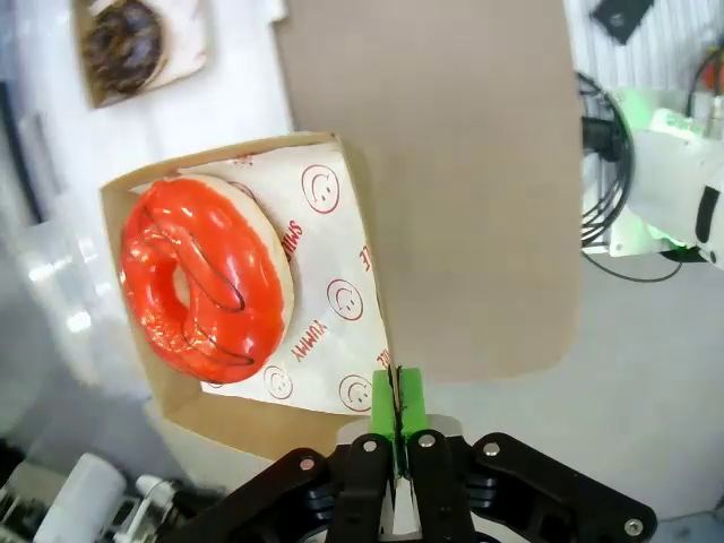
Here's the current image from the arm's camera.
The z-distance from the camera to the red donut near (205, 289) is 14 cm.
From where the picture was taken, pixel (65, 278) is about 44 cm away.
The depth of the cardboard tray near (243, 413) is 20 cm.
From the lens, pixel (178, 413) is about 21 cm away.
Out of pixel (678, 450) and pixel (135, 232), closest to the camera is pixel (135, 232).
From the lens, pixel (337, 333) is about 16 cm away.
